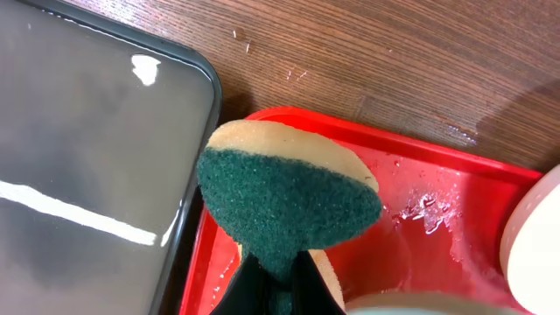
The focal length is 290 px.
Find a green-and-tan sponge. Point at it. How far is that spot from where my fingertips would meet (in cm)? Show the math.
Where the fingertips would meet: pixel (277, 258), depth ≈ 9.5 cm
Green-and-tan sponge: pixel (289, 185), depth ≈ 8.6 cm
Ahead = object depth − fingertip depth = 8.6 − 9.5 = -0.9 cm
Right of the fingertips ≈ 0.4 cm
Down from the fingertips ≈ -2.6 cm
Straight-line distance = √(ahead² + right² + down²) = √((-0.9)² + 0.4² + (-2.6)²) = 2.8 cm
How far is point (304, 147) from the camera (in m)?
0.092
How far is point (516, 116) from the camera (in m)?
0.218
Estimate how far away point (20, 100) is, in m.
0.175
